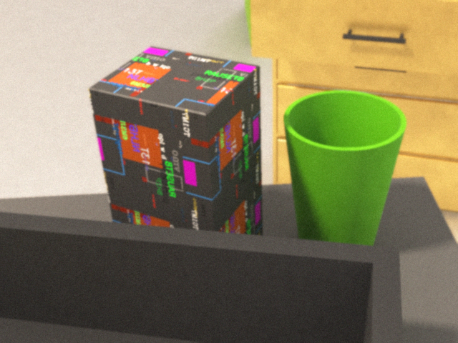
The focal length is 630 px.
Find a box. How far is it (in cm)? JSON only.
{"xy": [182, 141], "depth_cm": 32.8}
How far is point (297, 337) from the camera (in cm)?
34.1
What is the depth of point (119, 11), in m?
3.177
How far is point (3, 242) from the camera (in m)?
0.342
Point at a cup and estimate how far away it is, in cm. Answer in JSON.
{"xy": [339, 175], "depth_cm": 36.3}
